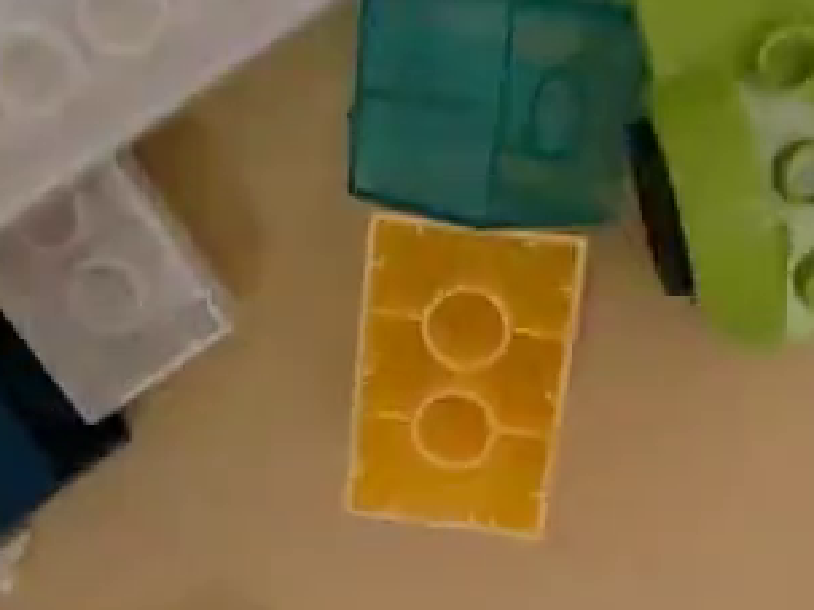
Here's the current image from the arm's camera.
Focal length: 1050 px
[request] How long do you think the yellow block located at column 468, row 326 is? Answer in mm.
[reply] Roughly 47mm at its longest.
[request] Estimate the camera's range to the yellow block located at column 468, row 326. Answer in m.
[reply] About 0.160m from the camera.
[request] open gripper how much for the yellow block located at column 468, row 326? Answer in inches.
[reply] Somewhere near 1.2in.
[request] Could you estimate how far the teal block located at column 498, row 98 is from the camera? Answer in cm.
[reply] Maybe 15.5cm.
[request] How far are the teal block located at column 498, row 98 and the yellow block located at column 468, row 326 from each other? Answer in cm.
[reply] My estimate is 3.4cm.
